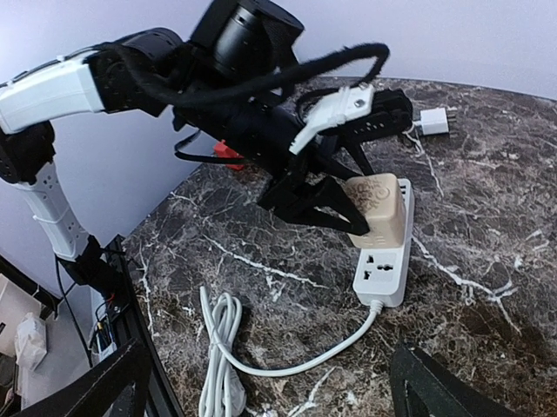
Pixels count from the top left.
If something struck the white power strip socket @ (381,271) on its left as seen in the photo, would the white power strip socket move toward the middle or the edge of the frame?
Answer: the edge
Tapping the white power strip socket on its left edge sends it which way, toward the centre or away from the centre of the image?
Answer: away from the centre
